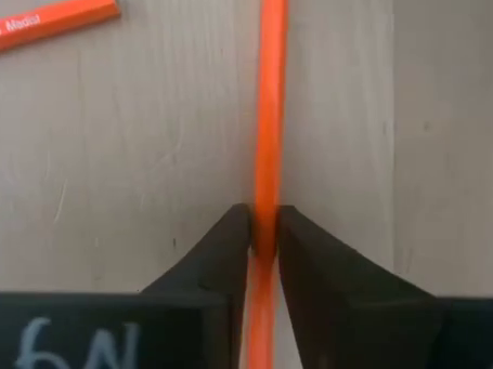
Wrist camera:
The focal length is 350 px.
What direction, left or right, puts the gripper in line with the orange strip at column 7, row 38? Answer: Left.
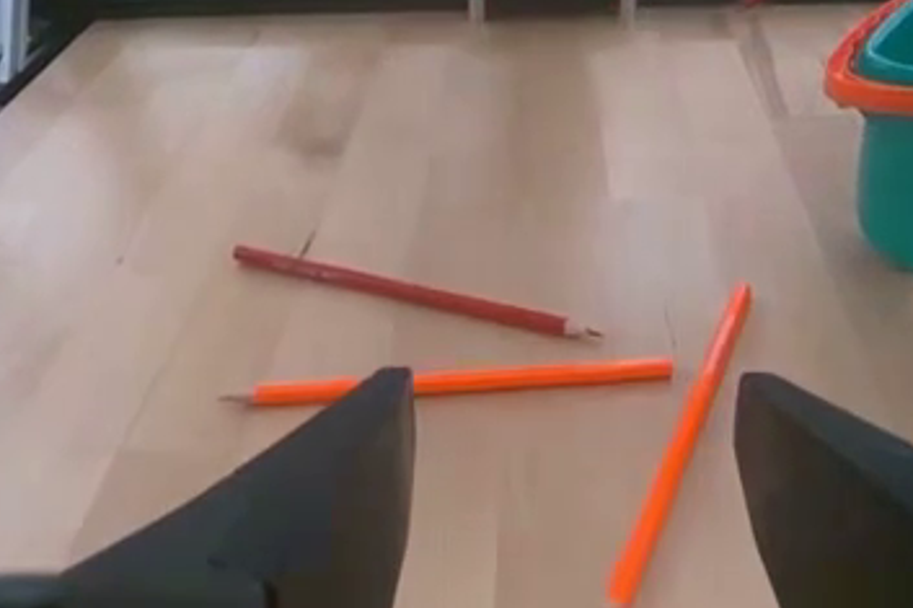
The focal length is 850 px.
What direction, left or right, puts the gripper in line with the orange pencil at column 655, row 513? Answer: Right.
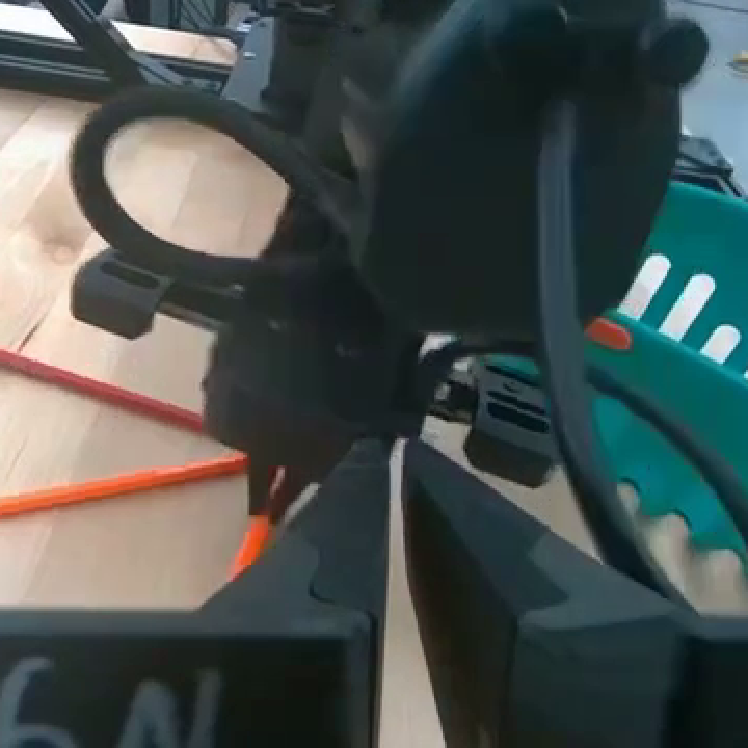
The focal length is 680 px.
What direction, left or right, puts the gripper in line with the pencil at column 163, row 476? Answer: Left.
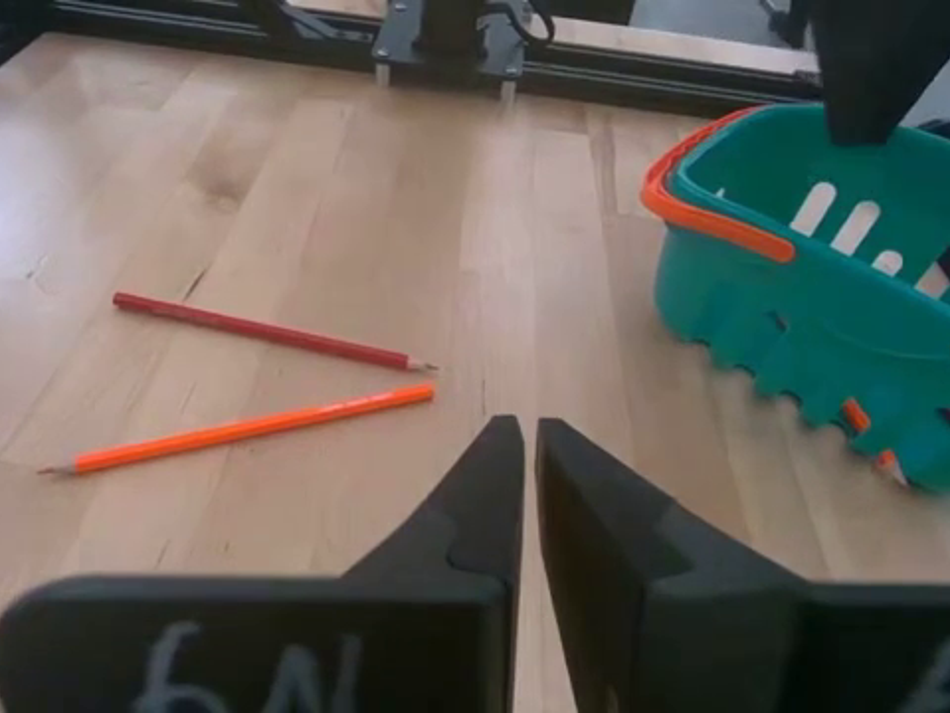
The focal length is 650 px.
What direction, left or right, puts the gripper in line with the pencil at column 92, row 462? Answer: Left.
